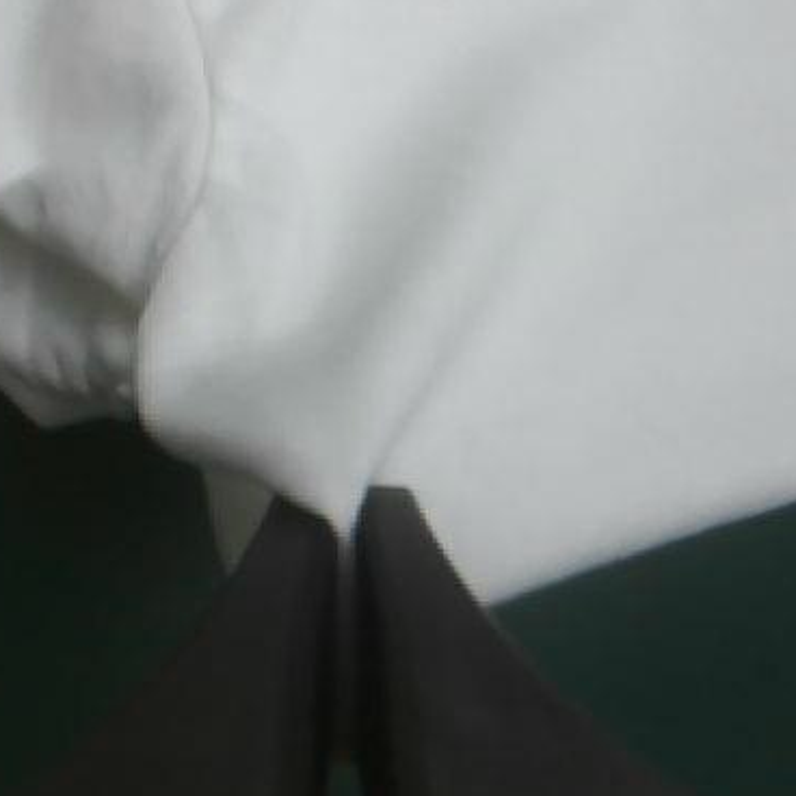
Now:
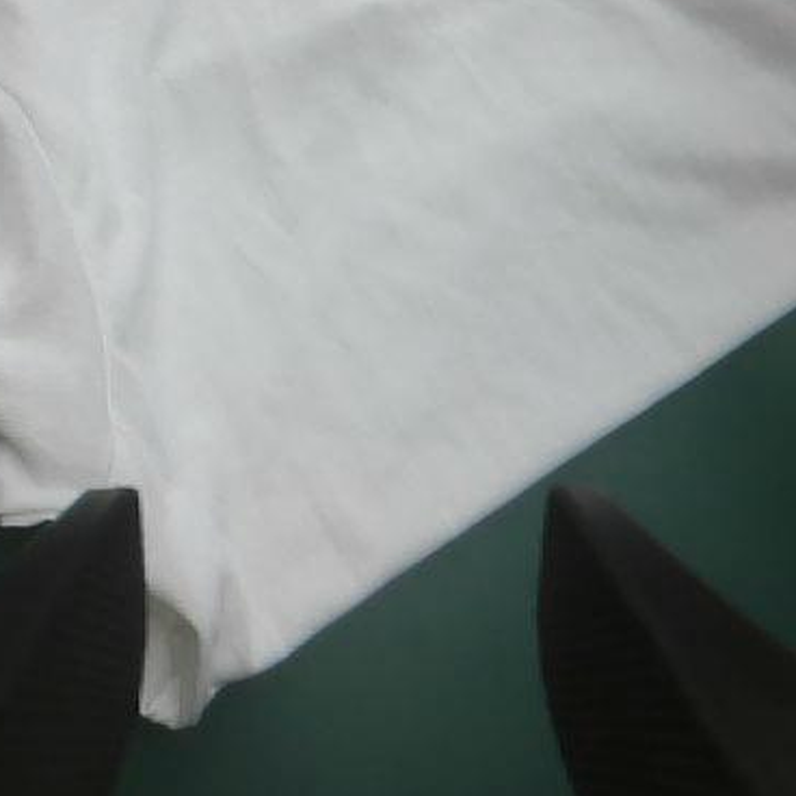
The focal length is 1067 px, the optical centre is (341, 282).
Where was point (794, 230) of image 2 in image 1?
out of view
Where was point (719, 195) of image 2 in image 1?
out of view
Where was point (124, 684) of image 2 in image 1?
on the gripper
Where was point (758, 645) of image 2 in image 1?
on the gripper
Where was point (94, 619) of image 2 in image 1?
on the gripper
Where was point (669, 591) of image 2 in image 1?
on the gripper
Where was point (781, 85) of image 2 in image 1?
out of view
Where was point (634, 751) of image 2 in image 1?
on the gripper
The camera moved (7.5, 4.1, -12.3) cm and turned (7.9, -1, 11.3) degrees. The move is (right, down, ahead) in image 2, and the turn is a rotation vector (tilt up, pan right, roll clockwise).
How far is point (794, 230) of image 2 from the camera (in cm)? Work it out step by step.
Match in image 1: out of view, so can't triangulate
Estimated depth ≈ 41.8 cm
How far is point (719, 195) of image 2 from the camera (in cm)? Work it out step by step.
Match in image 1: out of view, so can't triangulate
Estimated depth ≈ 41.6 cm
